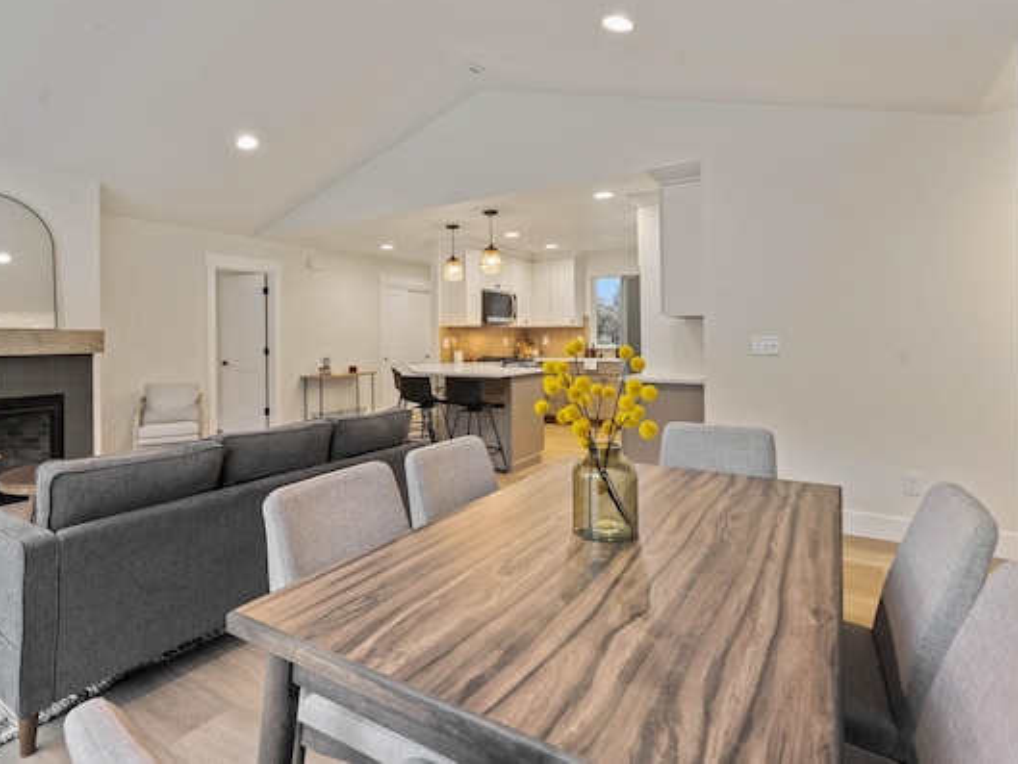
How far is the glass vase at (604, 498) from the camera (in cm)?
143.0
